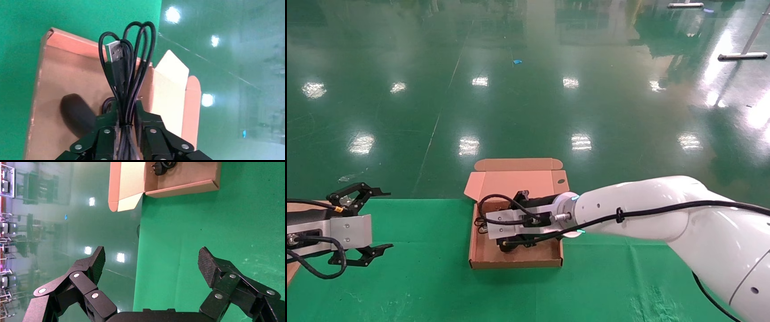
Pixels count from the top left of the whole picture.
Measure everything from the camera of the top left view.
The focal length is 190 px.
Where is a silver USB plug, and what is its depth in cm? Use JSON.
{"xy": [115, 53], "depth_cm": 13.6}
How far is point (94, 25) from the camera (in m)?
0.321
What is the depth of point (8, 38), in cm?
24.8
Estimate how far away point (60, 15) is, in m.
0.288
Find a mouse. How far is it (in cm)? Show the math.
Location: (78, 114)
Edges: (65, 123), (88, 105)
Apparent size = √((88 - 65)² + (123 - 105)²) = 29 px
True size ≈ 4.3 cm
Distance = focal length · true size / apparent size = 190 · 4.3 / 29 = 28.2 cm
